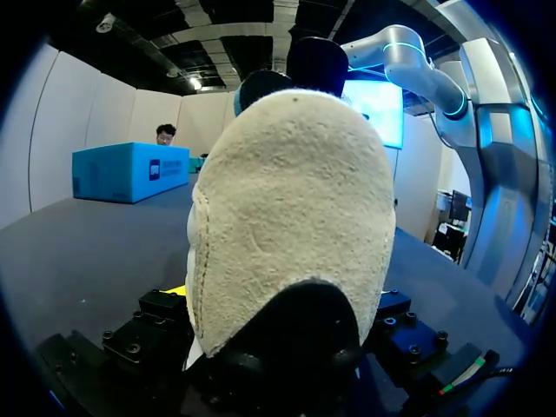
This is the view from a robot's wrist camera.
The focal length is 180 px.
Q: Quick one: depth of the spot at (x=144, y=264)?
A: 0.15 m
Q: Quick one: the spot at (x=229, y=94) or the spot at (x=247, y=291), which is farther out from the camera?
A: The spot at (x=229, y=94)
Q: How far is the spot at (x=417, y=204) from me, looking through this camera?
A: 2.05 m
